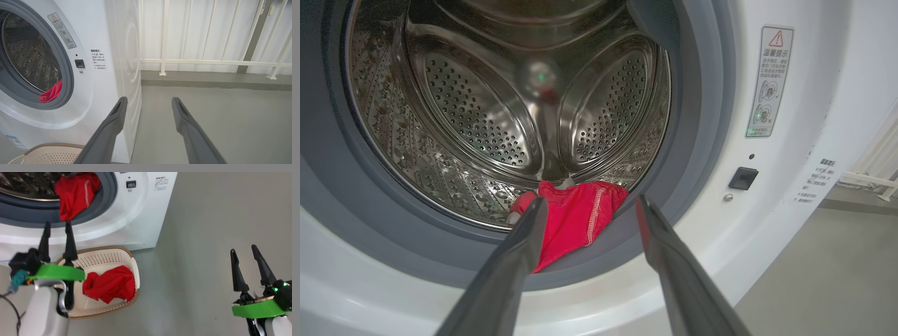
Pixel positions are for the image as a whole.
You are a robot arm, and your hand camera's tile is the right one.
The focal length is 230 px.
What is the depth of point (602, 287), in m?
0.25
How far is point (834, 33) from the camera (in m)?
0.14
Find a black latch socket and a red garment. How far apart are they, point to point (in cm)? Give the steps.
Black latch socket: at (743, 178), depth ~ 20.3 cm
Red garment: at (574, 219), depth ~ 24.3 cm
Offset across the image ~ 16.2 cm
Depth offset = 24.3 - 20.3 = 4.0 cm
Total distance = sqrt(offset across the image**2 + depth offset**2) = sqrt(16.2**2 + 4.0**2) = 16.7 cm
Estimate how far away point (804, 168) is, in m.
0.19
